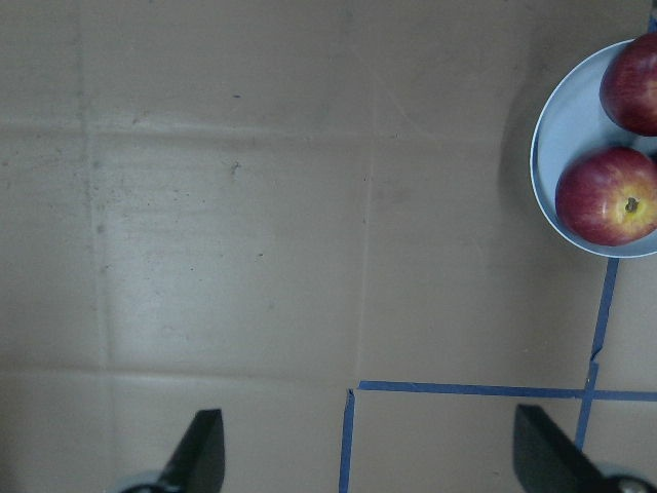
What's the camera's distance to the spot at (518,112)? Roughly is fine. 41 centimeters
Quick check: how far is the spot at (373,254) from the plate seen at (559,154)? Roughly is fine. 18 centimeters
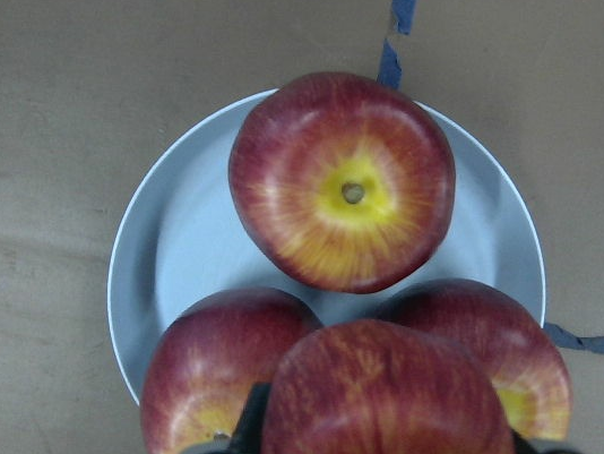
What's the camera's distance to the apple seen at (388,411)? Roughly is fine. 11 centimeters
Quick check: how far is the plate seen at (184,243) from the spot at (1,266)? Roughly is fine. 8 centimeters
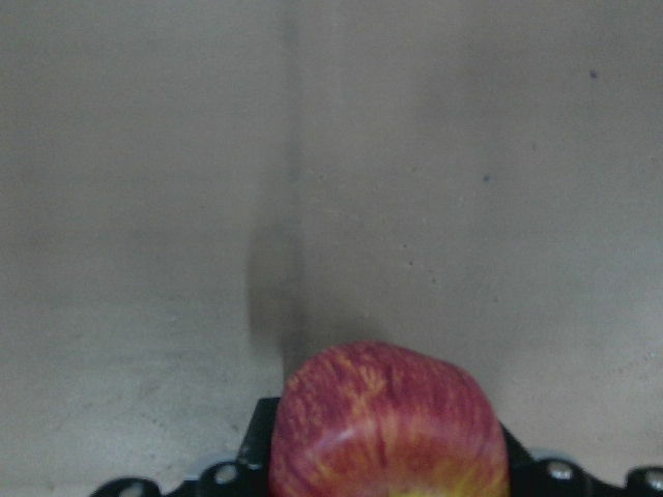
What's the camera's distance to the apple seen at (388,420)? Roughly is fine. 11 centimeters
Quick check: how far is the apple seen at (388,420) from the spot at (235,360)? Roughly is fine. 7 centimeters
